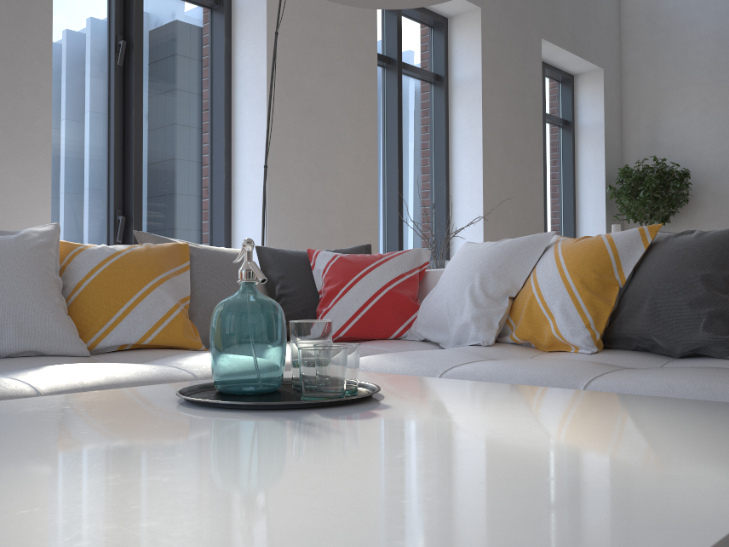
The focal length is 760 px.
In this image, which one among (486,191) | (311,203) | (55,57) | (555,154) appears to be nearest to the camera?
(55,57)

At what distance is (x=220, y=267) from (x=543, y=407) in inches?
77.4

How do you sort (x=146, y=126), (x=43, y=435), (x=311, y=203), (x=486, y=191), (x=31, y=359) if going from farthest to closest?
(x=486, y=191)
(x=311, y=203)
(x=146, y=126)
(x=31, y=359)
(x=43, y=435)

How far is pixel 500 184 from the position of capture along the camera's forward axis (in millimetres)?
6404

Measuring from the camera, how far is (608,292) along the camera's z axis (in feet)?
7.73

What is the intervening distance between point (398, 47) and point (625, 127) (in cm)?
343

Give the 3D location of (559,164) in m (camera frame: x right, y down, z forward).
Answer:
(2.12, -1.19, 8.15)

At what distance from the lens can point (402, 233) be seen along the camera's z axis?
5.96 meters

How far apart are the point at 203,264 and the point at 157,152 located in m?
1.91

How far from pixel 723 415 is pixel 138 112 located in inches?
152

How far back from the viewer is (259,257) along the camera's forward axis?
11.0 ft

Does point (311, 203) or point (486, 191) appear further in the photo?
point (486, 191)

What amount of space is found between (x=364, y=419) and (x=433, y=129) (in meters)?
5.71

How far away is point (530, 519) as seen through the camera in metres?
0.55

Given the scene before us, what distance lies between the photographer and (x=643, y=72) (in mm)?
8106

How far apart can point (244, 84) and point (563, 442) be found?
418 cm

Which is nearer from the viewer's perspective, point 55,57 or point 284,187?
point 55,57

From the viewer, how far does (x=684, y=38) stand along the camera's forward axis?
782 cm

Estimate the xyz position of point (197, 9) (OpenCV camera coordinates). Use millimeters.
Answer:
(-1045, -1648, 4735)

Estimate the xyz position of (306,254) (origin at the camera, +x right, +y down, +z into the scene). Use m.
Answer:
(-0.25, -0.08, 3.29)

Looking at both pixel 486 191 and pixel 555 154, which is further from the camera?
pixel 555 154

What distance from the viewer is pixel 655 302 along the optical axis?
221 centimetres

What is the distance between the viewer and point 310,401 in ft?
3.57
